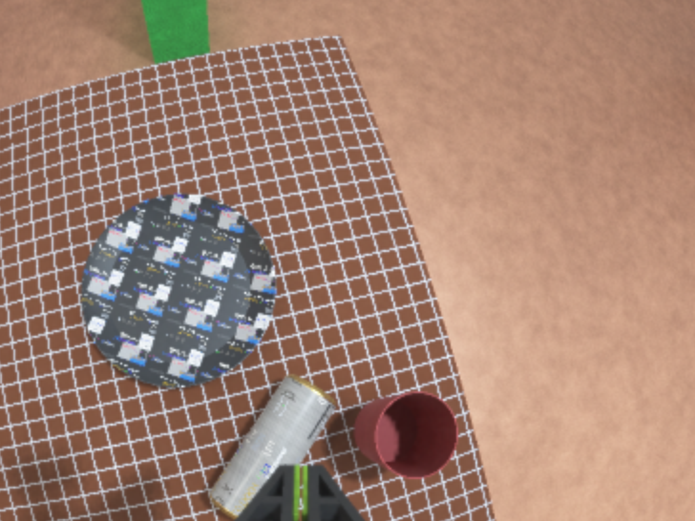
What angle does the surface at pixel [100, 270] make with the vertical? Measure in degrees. Approx. 61°.
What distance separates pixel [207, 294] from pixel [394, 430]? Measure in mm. Approx. 222 mm.
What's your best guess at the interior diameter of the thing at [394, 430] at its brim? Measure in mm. Approx. 68 mm.
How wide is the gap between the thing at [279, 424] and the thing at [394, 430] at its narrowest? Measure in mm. Approx. 26 mm.
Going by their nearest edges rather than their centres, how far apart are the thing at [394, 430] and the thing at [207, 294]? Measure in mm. Approx. 116 mm.
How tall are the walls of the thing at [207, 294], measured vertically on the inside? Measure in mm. Approx. 13 mm.
